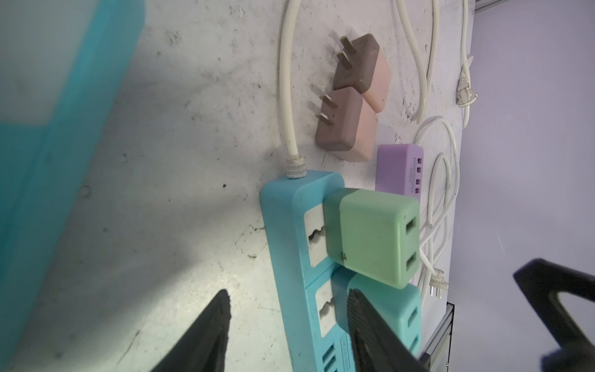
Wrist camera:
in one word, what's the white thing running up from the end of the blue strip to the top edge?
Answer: cord
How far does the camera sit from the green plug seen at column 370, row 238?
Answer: 10.7 cm.
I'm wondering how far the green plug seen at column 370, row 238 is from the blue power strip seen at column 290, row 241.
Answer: 4.4 cm.
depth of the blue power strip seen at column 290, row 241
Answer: 12.2 cm.
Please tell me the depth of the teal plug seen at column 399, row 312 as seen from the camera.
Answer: 10.9 cm.
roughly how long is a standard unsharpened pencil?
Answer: it's about 19 cm, or 7.5 inches, long.
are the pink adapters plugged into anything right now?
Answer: no, they're both lying loose on the table with their prongs showing.
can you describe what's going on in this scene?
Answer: a gripper is hovering over a pale, scuffed tabletop near a blue power strip with green and teal adapters in it. a couple of pink adapters, a purple block and some white cords are lying nearby, and part of a blue container shows on the left.
